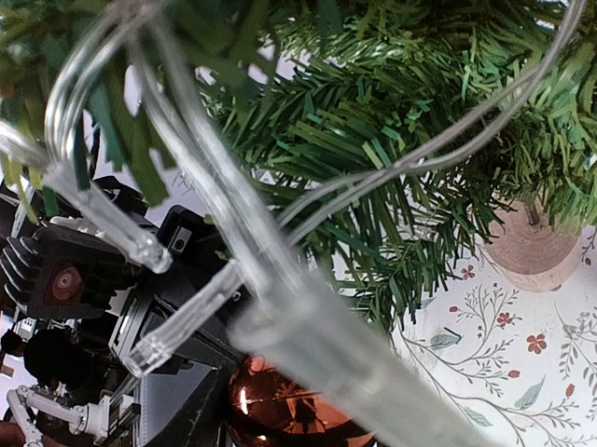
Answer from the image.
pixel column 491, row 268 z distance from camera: 25 cm.
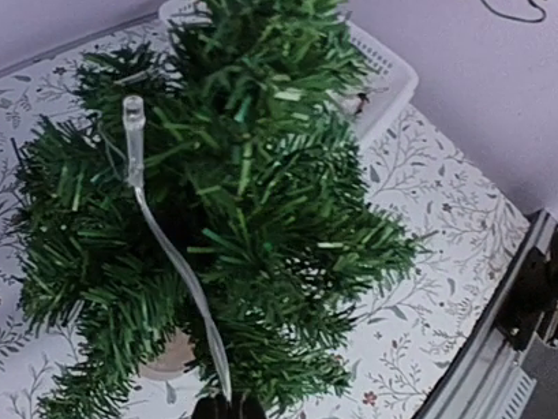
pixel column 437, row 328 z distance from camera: 59 cm.
